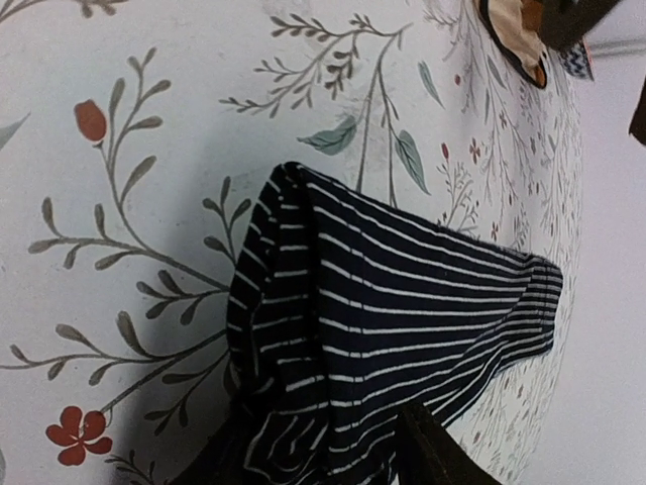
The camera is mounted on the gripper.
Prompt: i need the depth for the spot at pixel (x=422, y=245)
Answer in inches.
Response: Around 4.9 inches.

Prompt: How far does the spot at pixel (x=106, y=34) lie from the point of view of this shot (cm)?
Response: Somewhere near 6.3 centimetres.

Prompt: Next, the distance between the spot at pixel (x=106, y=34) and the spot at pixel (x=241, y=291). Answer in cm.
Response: Estimated: 7.7 centimetres.

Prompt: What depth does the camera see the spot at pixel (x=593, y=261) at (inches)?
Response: Around 17.4 inches.

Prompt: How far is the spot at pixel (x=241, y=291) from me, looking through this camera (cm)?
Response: About 8.9 centimetres from the camera.

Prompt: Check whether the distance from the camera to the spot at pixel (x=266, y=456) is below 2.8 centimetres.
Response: no

